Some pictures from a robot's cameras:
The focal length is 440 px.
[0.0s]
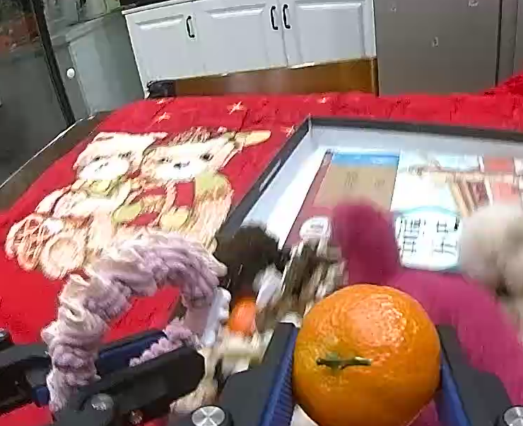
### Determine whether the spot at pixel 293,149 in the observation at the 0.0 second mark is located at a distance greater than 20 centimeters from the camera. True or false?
True.

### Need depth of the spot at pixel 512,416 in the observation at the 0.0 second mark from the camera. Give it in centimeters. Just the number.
6.6

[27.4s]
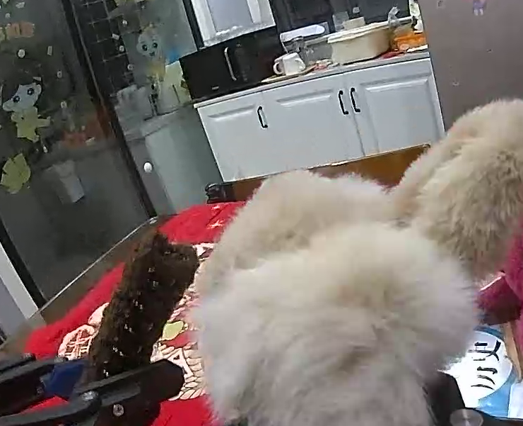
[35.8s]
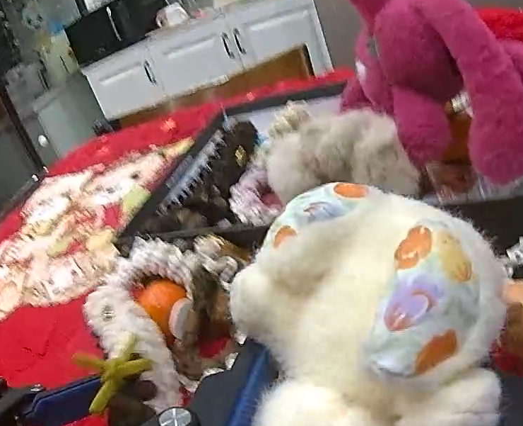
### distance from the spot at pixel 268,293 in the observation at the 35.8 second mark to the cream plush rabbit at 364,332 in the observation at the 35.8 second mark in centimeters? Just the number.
2.6

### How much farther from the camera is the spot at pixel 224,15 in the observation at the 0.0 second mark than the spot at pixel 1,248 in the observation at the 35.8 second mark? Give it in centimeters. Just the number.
132.8

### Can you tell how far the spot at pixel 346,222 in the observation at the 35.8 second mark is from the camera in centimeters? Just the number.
9.9

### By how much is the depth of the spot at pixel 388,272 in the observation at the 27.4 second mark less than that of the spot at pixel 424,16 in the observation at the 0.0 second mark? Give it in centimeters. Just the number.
107.0

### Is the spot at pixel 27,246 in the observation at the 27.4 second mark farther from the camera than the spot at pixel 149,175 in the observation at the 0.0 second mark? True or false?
True.

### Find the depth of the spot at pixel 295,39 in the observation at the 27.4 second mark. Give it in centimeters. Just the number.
208.9

